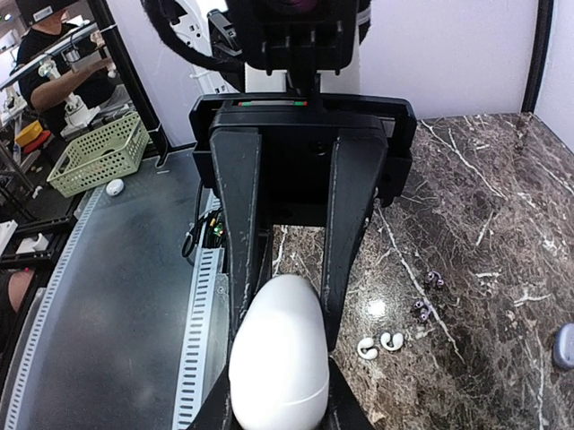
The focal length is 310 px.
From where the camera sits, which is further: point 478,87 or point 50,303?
point 478,87

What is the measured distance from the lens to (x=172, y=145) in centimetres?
76.3

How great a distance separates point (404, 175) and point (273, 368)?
0.108 m

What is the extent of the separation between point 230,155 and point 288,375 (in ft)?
0.257

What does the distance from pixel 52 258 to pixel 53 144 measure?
2.877m

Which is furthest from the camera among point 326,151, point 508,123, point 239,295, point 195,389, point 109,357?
point 508,123

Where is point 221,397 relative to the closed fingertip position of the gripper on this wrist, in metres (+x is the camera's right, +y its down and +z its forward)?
(-0.016, -0.004, -0.023)

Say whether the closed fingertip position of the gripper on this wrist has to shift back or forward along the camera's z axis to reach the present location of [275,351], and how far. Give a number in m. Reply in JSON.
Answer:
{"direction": "back", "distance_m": 0.027}

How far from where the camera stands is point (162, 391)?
0.349 m

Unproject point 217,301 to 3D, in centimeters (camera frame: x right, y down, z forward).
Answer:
(-9.0, 12.5, 43.3)

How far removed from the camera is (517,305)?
322 mm

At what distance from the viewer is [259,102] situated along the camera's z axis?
12.6cm

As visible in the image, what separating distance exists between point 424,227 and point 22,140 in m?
3.361

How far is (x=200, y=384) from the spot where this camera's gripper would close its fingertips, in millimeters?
323

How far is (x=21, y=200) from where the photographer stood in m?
2.521

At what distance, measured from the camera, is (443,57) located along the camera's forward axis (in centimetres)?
57.1

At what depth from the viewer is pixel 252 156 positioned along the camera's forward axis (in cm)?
11.0

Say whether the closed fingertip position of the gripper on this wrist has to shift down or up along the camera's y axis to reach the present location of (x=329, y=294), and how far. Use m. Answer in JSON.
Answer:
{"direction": "up", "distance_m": 0.026}

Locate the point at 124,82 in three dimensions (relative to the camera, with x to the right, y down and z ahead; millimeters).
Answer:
(-360, -310, 608)

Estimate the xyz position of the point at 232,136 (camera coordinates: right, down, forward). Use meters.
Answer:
(-0.017, -0.030, 0.113)

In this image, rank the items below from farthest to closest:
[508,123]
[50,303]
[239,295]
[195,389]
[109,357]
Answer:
[508,123] → [50,303] → [109,357] → [195,389] → [239,295]

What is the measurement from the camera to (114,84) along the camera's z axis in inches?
48.42

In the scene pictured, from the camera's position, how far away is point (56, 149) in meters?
2.626

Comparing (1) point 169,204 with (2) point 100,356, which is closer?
(2) point 100,356

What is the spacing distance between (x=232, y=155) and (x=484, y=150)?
630 mm

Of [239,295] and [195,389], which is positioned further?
[195,389]

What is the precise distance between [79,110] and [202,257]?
3.326 feet
